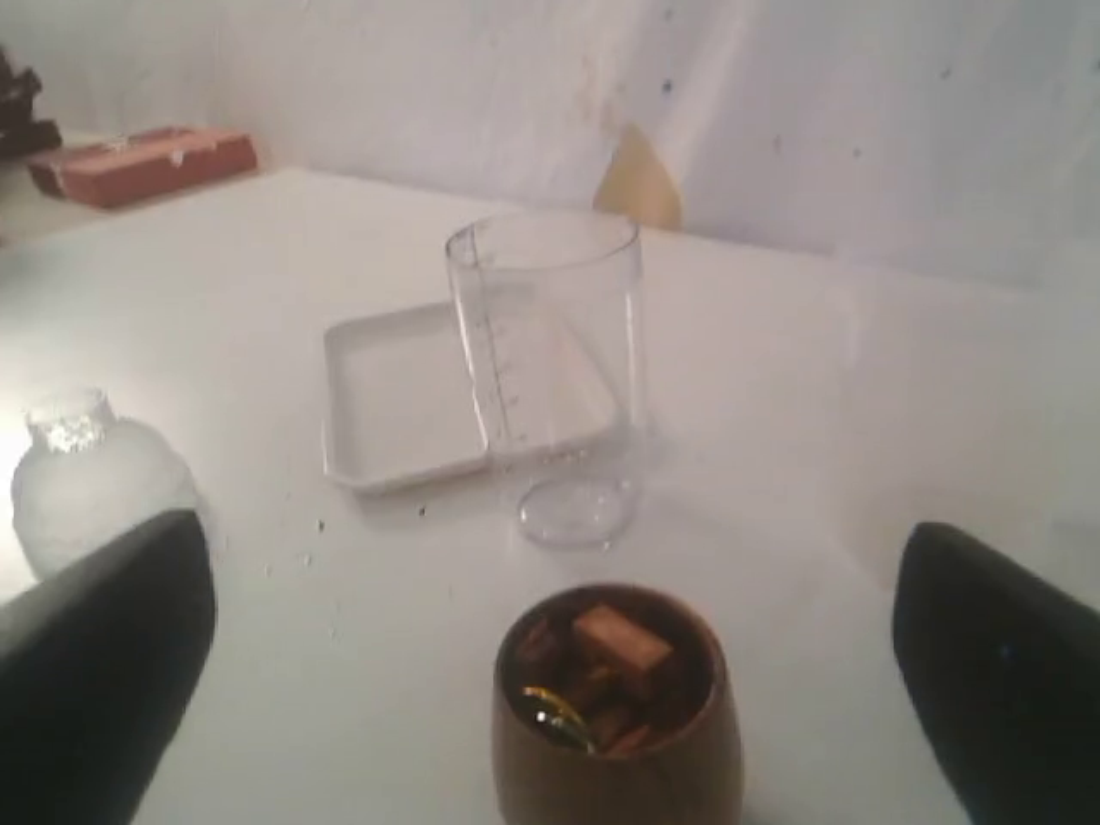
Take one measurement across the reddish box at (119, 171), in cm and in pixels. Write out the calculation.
True size ≈ 31.8 cm
Edge pixels: (39, 188), (253, 145)
Size in pixels = √((253 - 39)² + (188 - 145)²) = 218 px
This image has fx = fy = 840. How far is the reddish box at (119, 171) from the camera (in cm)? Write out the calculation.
Depth = focal length · true size / size in pixels = 840 · 31.8 / 218 = 122.5 cm
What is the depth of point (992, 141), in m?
0.619
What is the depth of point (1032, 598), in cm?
9.4
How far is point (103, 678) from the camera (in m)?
0.094
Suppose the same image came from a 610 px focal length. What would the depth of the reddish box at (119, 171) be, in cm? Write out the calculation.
Depth = focal length · true size / size in pixels = 610 · 31.8 / 218 = 89.0 cm
